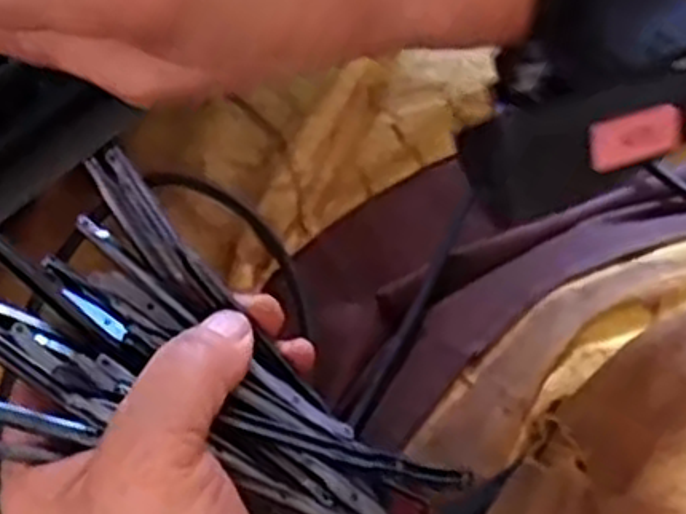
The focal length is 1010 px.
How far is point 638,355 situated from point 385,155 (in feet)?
0.487

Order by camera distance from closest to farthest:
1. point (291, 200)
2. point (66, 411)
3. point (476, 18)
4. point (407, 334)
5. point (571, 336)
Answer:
point (476, 18) → point (66, 411) → point (571, 336) → point (407, 334) → point (291, 200)

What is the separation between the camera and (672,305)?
31.4 cm

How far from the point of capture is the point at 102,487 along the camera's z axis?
0.236m

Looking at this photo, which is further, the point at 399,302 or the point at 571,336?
the point at 399,302

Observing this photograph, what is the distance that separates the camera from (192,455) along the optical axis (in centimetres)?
24.2

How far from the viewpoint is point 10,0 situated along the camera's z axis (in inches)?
7.66

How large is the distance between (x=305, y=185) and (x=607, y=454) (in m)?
0.178

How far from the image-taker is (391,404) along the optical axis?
0.328m

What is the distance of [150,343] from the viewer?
0.899 ft

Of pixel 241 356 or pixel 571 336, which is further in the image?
pixel 571 336

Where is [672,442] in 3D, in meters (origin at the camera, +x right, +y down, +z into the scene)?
(0.078, 0.044, 0.244)

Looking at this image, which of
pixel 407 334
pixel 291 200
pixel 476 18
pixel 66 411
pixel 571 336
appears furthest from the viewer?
pixel 291 200

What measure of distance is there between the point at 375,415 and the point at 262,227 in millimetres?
92

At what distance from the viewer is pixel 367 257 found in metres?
0.399

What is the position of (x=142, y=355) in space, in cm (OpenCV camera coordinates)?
(-5.5, 2.7, 27.2)

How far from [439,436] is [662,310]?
78mm

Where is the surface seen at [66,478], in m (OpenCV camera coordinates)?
(-0.071, 0.056, 0.252)

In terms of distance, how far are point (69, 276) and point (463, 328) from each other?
0.129 metres

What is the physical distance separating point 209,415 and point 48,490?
0.046m

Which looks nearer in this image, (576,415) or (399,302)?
(576,415)

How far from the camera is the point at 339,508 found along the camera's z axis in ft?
0.882

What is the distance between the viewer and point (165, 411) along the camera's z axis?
9.66 inches
